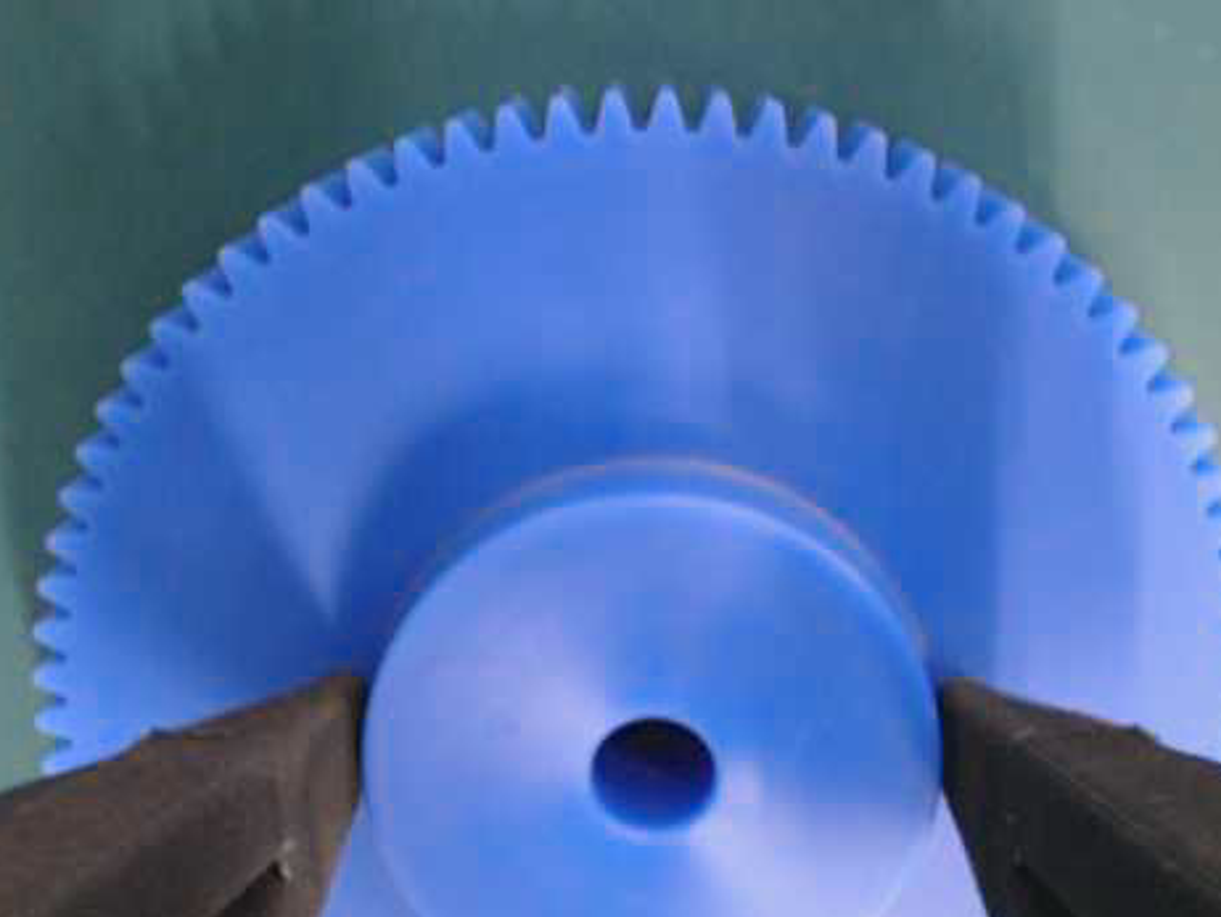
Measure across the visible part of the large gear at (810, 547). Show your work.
Actual size ≈ 9.9 cm
Edge pixels: (347, 860), (1136, 328)
Size in the image = sqrt((1136 - 347)^2 + (860 - 328)^2) = 952 px
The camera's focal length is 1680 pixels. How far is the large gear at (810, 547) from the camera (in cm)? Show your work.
Depth = focal length * actual size / size in the image = 1680 * 9.9 / 952 = 17.5 cm
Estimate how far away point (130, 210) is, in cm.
17.2
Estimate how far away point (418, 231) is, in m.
0.16
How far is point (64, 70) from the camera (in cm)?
16.7
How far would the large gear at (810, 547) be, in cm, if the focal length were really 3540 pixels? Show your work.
Depth = focal length * actual size / size in the image = 3540 * 9.9 / 952 = 36.8 cm
